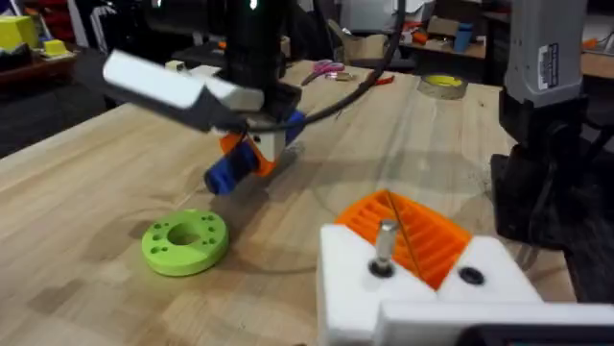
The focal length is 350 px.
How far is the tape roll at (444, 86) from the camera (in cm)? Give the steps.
Actual size ≈ 10.5 cm
Opposite edges: (418, 87), (466, 87)
Apparent size = 466 - 418 = 48 px
Distance from the camera = focal length × actual size / apparent size = 350 × 10.5 / 48 = 76.6 cm
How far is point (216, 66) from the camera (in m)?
0.779
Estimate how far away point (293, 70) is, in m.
0.927
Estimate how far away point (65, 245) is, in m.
0.385
